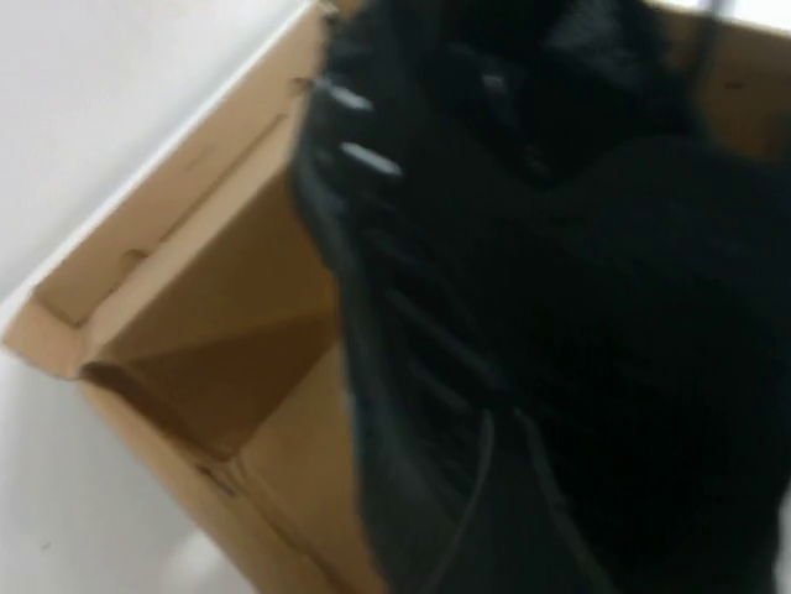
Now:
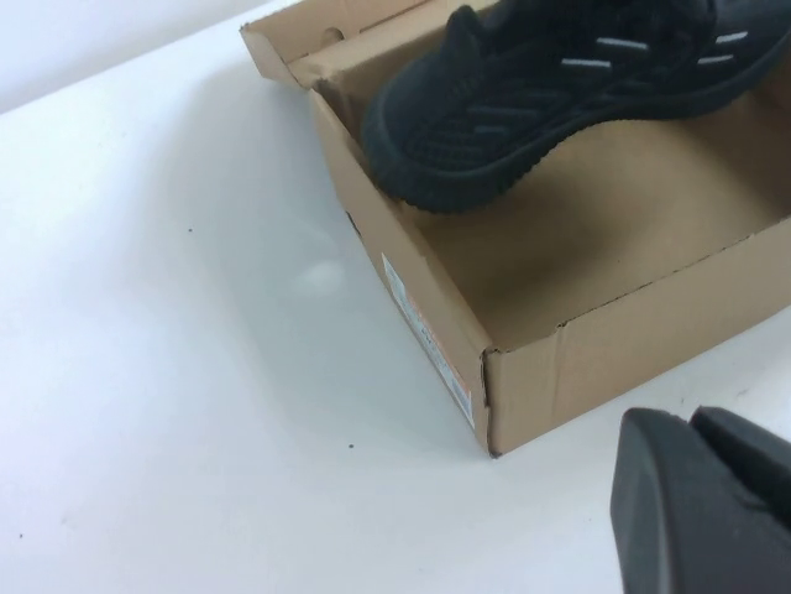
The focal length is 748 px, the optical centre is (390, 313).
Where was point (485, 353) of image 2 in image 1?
out of view
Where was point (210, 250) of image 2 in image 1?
[70, 565]
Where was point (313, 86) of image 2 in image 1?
[81, 375]
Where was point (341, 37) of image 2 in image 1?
[143, 256]
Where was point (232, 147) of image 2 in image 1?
[67, 426]
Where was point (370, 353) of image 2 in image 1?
out of view
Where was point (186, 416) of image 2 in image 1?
out of view
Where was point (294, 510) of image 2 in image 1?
out of view
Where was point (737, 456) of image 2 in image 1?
on the gripper
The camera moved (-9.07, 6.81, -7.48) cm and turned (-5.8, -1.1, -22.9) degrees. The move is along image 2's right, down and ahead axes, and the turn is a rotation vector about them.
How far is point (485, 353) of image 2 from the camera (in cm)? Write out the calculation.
Match in image 1: out of view, so can't triangulate
Depth ~ 33.1 cm
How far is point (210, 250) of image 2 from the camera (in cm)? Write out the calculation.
Match in image 1: (70, 565)
Lens distortion: small
Without the rotation = (70, 565) rotated by (5.8, 1.1, 22.9) degrees = (37, 348)
Shift in x = 37 - 210 = -173 px
Pixels from centre = 37 - 390 = -353 px
Depth = (focal length * move right - pixels from centre * move ahead) / shift = (748 * (-9.07) - (-353) * (-7.48)) / (-173) = (-6784.36 - 2640.44) / (-173) = -9424.8 / (-173) = 54.5 cm
